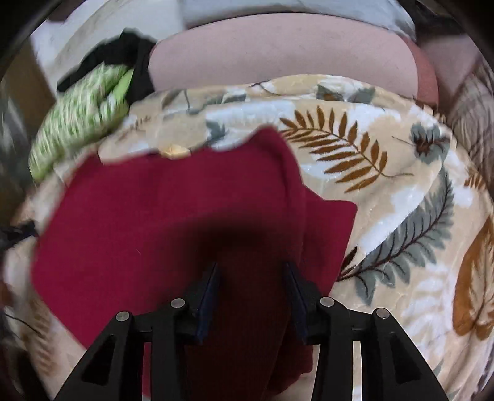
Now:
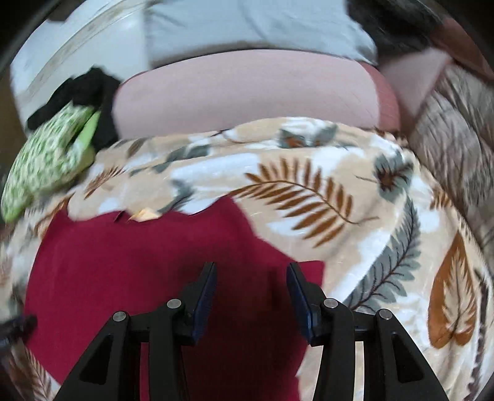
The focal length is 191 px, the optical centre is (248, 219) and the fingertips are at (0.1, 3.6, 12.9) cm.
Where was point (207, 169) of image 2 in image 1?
[243, 112]
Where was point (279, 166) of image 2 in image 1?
[315, 115]
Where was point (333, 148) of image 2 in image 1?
[371, 107]
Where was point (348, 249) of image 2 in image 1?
[381, 198]
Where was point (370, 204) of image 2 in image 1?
[406, 163]
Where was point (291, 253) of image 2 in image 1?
[322, 193]
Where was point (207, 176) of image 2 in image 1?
[242, 119]
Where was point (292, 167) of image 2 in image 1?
[328, 117]
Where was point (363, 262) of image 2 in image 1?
[396, 214]
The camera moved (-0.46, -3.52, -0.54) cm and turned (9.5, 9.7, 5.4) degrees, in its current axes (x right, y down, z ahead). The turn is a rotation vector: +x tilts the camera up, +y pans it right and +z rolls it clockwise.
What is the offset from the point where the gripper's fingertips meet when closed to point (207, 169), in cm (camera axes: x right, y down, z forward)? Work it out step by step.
Match in image 1: (243, 112)
Lens distortion: too large to triangulate
Depth ≈ 26.1 cm
Right of the camera ≈ -5.7 cm
Down from the camera ≈ -7.1 cm
Offset = (right, down, depth) − fingertips = (-5.7, -7.1, 26.1) − (0.1, 3.6, 12.9) = (-5.8, -10.7, 13.2) cm
Between the fingers? no
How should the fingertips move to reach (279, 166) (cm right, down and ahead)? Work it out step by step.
Match in image 1: (315, 115)
Lens distortion: too large to triangulate
Depth ≈ 26.3 cm
Right of the camera ≈ 4.4 cm
Down from the camera ≈ -7.5 cm
Offset = (right, down, depth) − fingertips = (4.4, -7.5, 26.3) − (0.1, 3.6, 12.9) = (4.3, -11.1, 13.4) cm
Between the fingers? no
